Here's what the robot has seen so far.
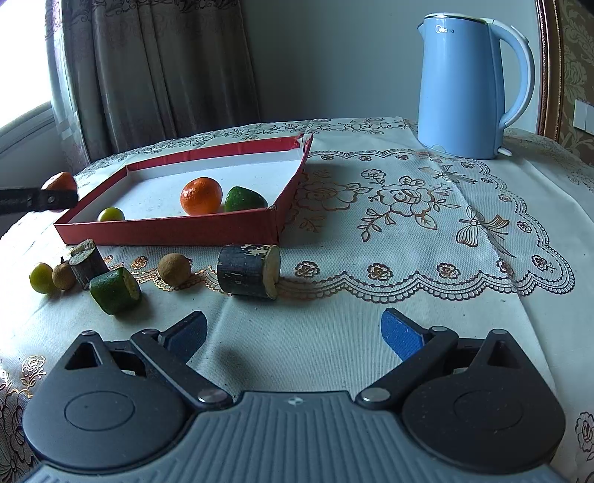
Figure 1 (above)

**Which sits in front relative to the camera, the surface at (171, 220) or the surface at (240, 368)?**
the surface at (240, 368)

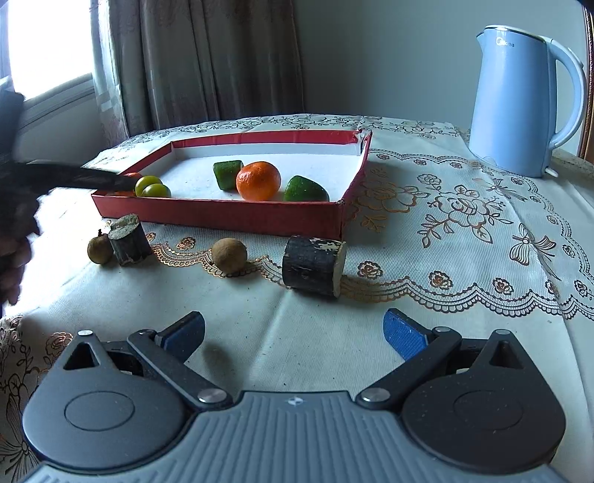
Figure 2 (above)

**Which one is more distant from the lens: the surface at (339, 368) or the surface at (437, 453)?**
the surface at (339, 368)

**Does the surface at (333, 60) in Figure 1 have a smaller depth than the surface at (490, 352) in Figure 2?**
no

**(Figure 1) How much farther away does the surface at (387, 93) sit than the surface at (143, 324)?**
~0.745 m

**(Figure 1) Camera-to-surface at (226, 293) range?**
~0.190 m

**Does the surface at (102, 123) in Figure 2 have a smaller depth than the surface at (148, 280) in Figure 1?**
no

